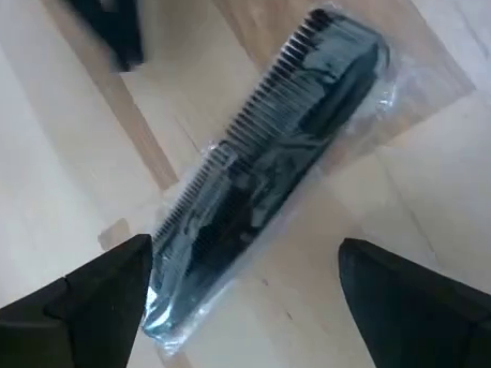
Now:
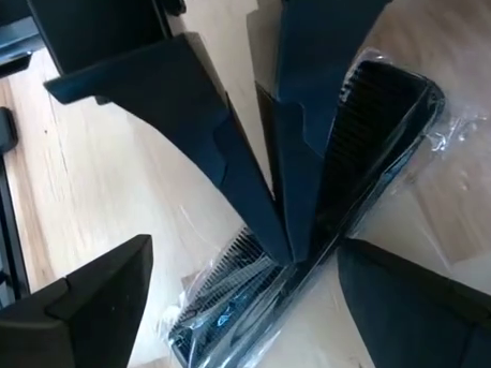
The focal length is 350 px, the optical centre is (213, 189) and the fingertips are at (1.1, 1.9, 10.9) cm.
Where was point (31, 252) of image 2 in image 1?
out of view
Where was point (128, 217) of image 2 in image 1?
[35, 188]
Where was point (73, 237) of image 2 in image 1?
out of view
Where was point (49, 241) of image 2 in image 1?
out of view
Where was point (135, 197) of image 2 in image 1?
[39, 166]
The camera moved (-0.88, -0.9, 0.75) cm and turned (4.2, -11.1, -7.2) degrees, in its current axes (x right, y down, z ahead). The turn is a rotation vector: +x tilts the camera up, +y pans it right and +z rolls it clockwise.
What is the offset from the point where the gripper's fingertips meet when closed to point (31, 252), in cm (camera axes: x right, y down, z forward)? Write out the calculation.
Match in image 1: out of view, so can't triangulate
Depth by eye ~ 17.8 cm
Right of the camera = (x - centre x) * depth / focal length = (31 - 213) * 17.8 / 350 = -9.3 cm
Down from the camera = (y - centre y) * depth / focal length = (252 - 189) * 17.8 / 350 = 3.2 cm
Offset = (right, down, depth) - fingertips = (-9.3, 3.2, 17.8) - (1.1, 1.9, 10.9) = (-10.4, 1.3, 6.9) cm
Is that point where the fingertips would close? no
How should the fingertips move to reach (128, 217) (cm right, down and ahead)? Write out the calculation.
Match in image 1: (35, 188)
Lens distortion: small
Without the rotation = (35, 188) rotated by (-4.2, 11.1, 7.2) degrees = (113, 196)
Disparity in y = 196 - 217 = -21 px
Pixels from centre = 196 - 189 = 7 px
Depth = (focal length * move down - pixels from centre * move ahead) / disparity = (350 * (-0.9) - 7 * 0.75) / (-21) = (-315 - 5.25) / (-21) = -320.25 / (-21) = 15.2 cm
Right of the camera = (x - centre x) * depth / focal length = (128 - 213) * 15.2 / 350 = -3.7 cm
Down from the camera = (y - centre y) * depth / focal length = (217 - 189) * 15.2 / 350 = 1.2 cm
Offset = (right, down, depth) - fingertips = (-3.7, 1.2, 15.2) - (1.1, 1.9, 10.9) = (-4.8, -0.7, 4.3) cm
Is that point where the fingertips would close? no
